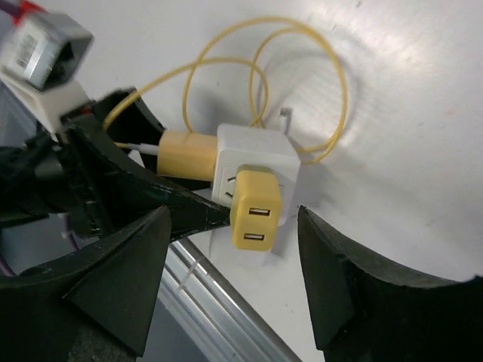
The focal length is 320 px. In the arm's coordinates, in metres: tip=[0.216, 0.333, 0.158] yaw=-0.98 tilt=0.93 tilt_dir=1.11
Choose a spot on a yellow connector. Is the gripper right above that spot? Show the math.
Yellow connector: pixel (255, 211)
Where the gripper would land: (274, 200)
Error right in the image ≈ -0.011 m
Error up in the image ≈ -0.007 m
Image right, in the arm's axes = (cos(yaw), sin(yaw)) = (cos(-0.98), sin(-0.98)) = (0.557, -0.830)
Image up, in the arm's axes = (-sin(yaw), cos(yaw)) = (0.830, 0.557)
Move = error right × image right + error up × image up = -0.011 × (0.557, -0.830) + (-0.007) × (0.830, 0.557) = (-0.012, 0.005) m
New position = tip + move = (0.216, 0.333) + (-0.012, 0.005) = (0.204, 0.338) m
Distance to move = √((-0.012)² + 0.005²) = 0.013 m
Lined up (within 0.02 m)? 0.013 < 0.02, so yes
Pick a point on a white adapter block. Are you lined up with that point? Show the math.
White adapter block: pixel (243, 145)
Where the gripper would land: (274, 200)
Error right in the image ≈ -0.038 m
Error up in the image ≈ 0.031 m
Image right, in the arm's axes = (cos(yaw), sin(yaw)) = (cos(-0.98), sin(-0.98)) = (0.557, -0.830)
Image up, in the arm's axes = (-sin(yaw), cos(yaw)) = (0.830, 0.557)
Move = error right × image right + error up × image up = -0.038 × (0.557, -0.830) + 0.031 × (0.830, 0.557) = (0.005, 0.049) m
New position = tip + move = (0.216, 0.333) + (0.005, 0.049) = (0.221, 0.382) m
Distance to move = √(0.005² + 0.049²) = 0.049 m
Lined up (within 0.02 m)? 0.049 ≥ 0.02, so no
